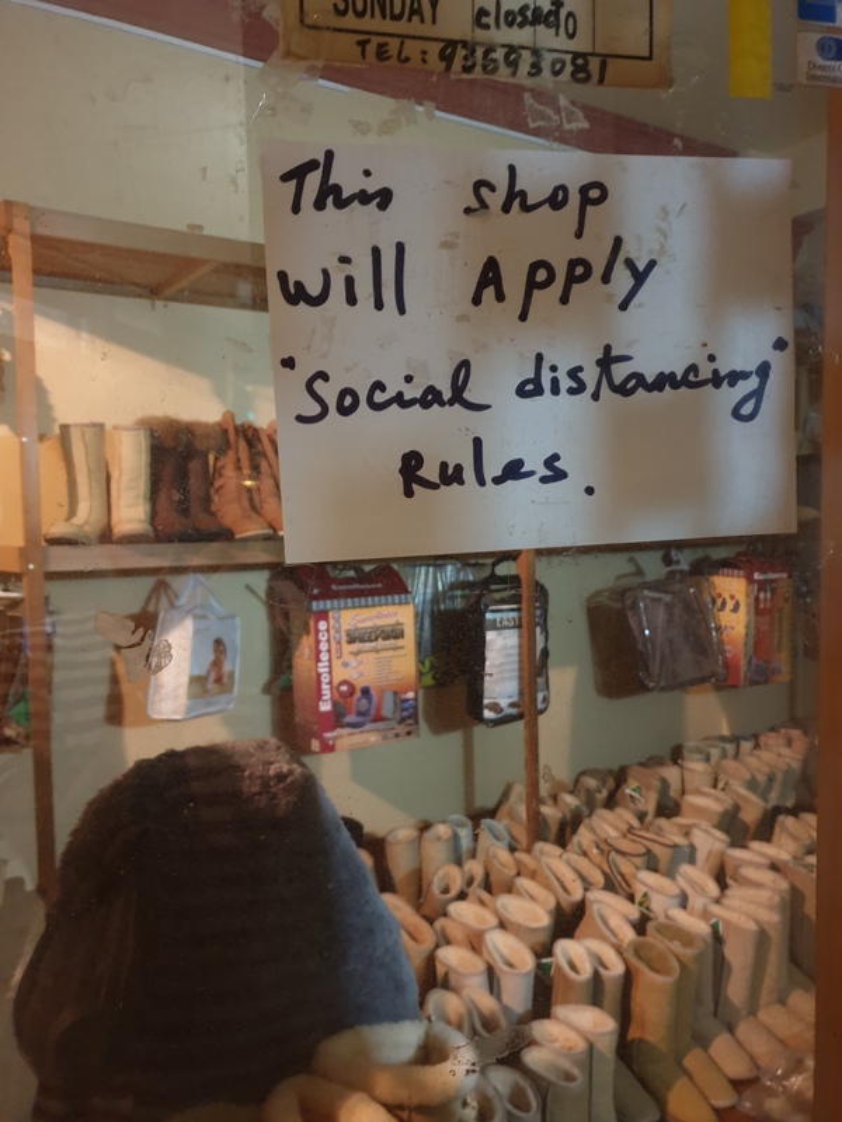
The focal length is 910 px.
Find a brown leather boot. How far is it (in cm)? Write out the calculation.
Pixel: (236, 487)
Edge pixels: (223, 413), (246, 537)
Apparent size = √((246 − 223)² + (537 − 413)²) = 126 px
Physical size ≈ 27.2 cm
Distance from the camera = focal length × physical size ÷ apparent size = 910 × 27.2 ÷ 126 = 196.4 cm
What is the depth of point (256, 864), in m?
1.80
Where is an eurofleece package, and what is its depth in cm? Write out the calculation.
Pixel: (351, 657)
Edge pixels: (345, 570), (357, 746)
Apparent size = √((357 − 345)² + (746 − 570)²) = 176 px
Physical size ≈ 42.0 cm
Distance from the camera = focal length × physical size ÷ apparent size = 910 × 42.0 ÷ 176 = 217.2 cm
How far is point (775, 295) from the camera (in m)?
1.97
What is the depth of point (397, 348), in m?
1.80
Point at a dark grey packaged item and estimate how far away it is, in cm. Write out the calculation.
Pixel: (503, 651)
Edge pixels: (498, 724), (508, 577)
Apparent size = √((508 − 498)² + (724 − 577)²) = 147 px
Physical size ≈ 36.9 cm
Distance from the camera = focal length × physical size ÷ apparent size = 910 × 36.9 ÷ 147 = 228.4 cm
